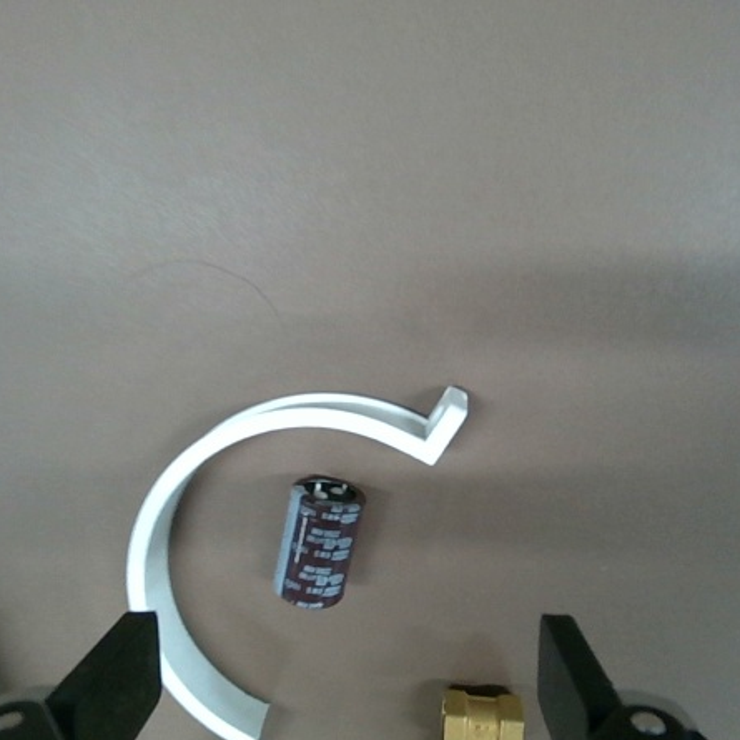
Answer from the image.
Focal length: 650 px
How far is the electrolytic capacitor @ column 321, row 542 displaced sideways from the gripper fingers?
My estimate is 0.6 in to the left.
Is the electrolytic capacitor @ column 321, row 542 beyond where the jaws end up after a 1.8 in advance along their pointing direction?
Yes
